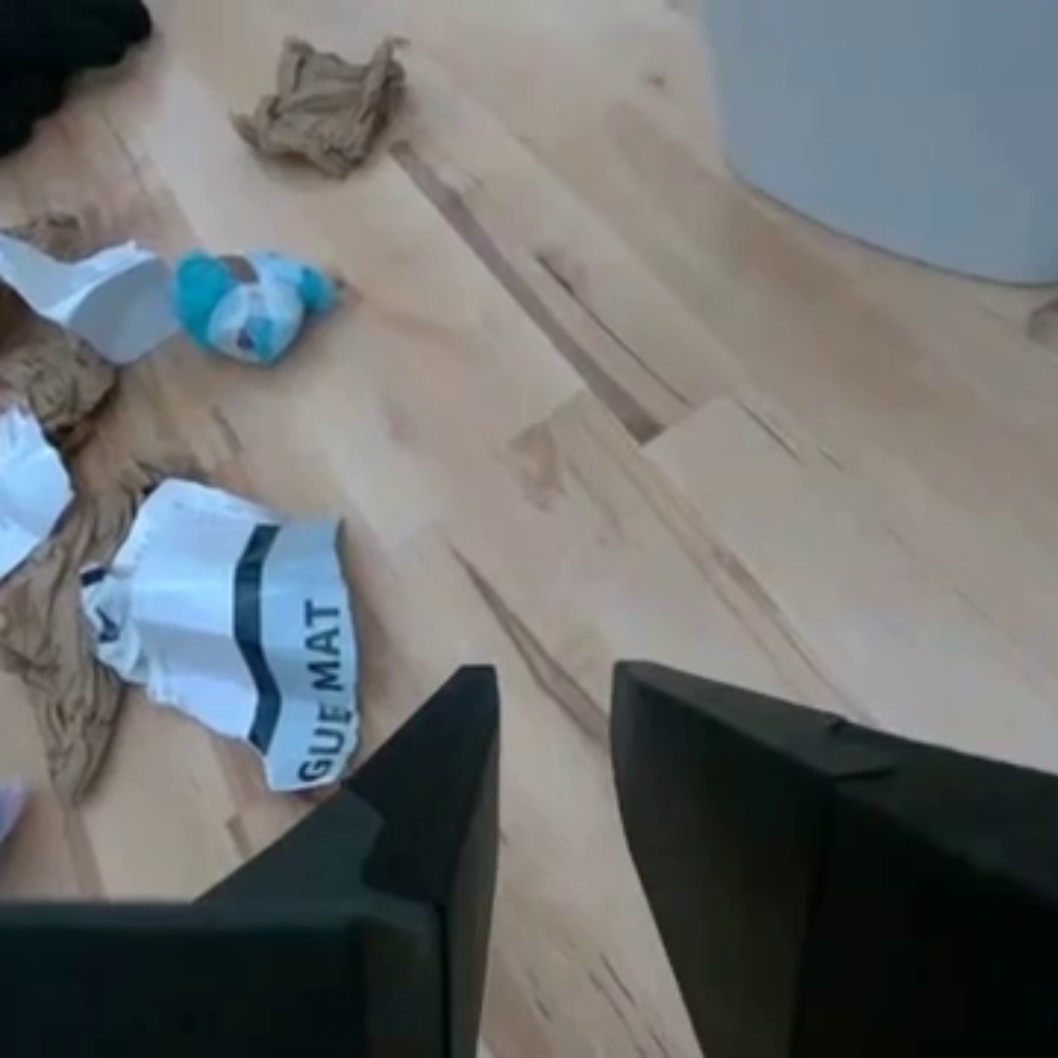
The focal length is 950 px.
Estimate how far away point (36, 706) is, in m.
0.335
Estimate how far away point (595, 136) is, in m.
0.382
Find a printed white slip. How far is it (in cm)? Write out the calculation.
Position in the image: (218, 615)
Opposite edges: (185, 709), (326, 517)
Size in the image = √((326 - 185)² + (709 - 517)²) = 238 px
True size ≈ 8.0 cm
Distance from the camera = focal length · true size / size in the image = 950 · 8.0 / 238 = 31.9 cm
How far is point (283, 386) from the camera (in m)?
0.373
